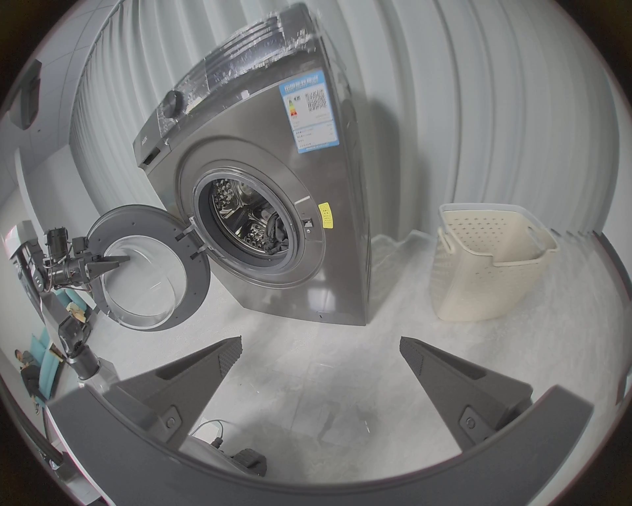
Point x=173, y=147 or point x=332, y=136, which one's closer?
Point x=332, y=136.

Point x=250, y=404 or point x=257, y=139, which one's closer?
Point x=257, y=139.

depth of point x=273, y=272
[millimetres]
512 millimeters.

